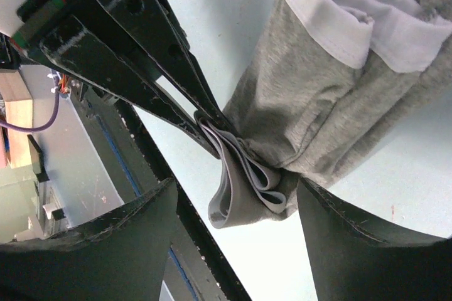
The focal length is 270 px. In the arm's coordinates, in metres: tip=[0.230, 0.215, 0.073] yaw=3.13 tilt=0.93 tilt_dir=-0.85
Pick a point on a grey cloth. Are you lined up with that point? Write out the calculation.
Grey cloth: at (312, 110)
Where the gripper would land, going straight down: (264, 171)
Offset right in the image: about 0.026 m
Offset up in the image: about 0.039 m
Image right, in the arm's axes = (cos(yaw), sin(yaw)) = (cos(3.13), sin(3.13)) = (-1.000, 0.012)
Image up, in the arm's axes = (-sin(yaw), cos(yaw)) = (-0.012, -1.000)
Move = offset right * image right + offset up * image up = 0.026 * (-1.000, 0.012) + 0.039 * (-0.012, -1.000) = (-0.026, -0.039) m
Target = tip + move = (0.230, 0.215) + (-0.026, -0.039) = (0.204, 0.176) m
Distance to move = sqrt((-0.026)^2 + (-0.039)^2) = 0.047 m
Lined up (within 0.02 m)? 0.047 >= 0.02, so no
